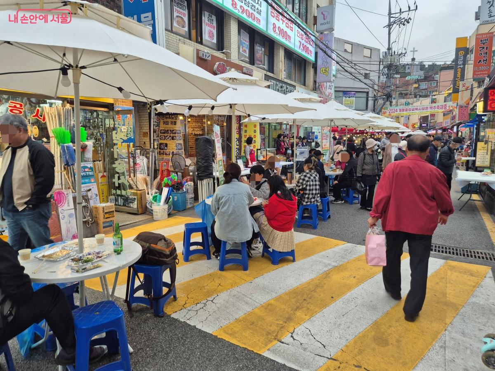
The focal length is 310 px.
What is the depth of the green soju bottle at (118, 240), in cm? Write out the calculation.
Edge pixels: (117, 222), (117, 254)
Real size: about 31.8 cm
Size in the image = 254 - 222 = 32 px
Distance = focal length * real size / size in the image = 310 * 31.8 / 32 = 308.1 cm
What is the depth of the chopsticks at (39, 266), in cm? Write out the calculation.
Edge pixels: (44, 260), (33, 273)
Real size: about 15.0 cm
Size in the image = sqrt((44 - 33)^2 + (273 - 260)^2) = 17 px
Distance = focal length * real size / size in the image = 310 * 15.0 / 17 = 273.5 cm
